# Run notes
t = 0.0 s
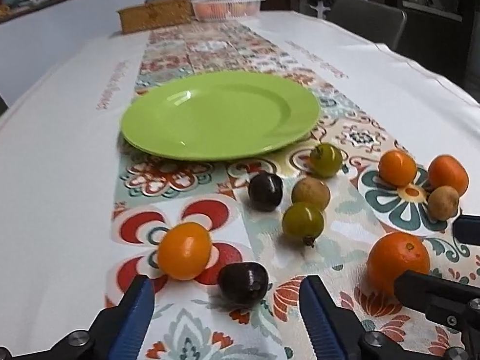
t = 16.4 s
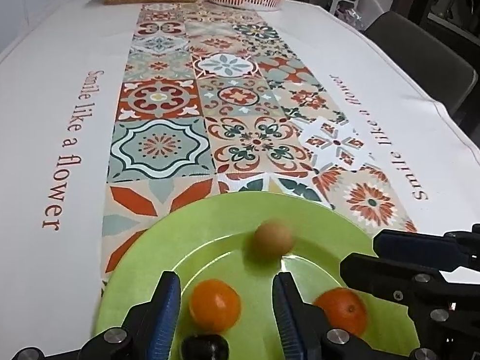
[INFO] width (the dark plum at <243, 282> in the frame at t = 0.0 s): 3 centimetres.
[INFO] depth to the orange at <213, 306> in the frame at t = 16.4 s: 16 centimetres.
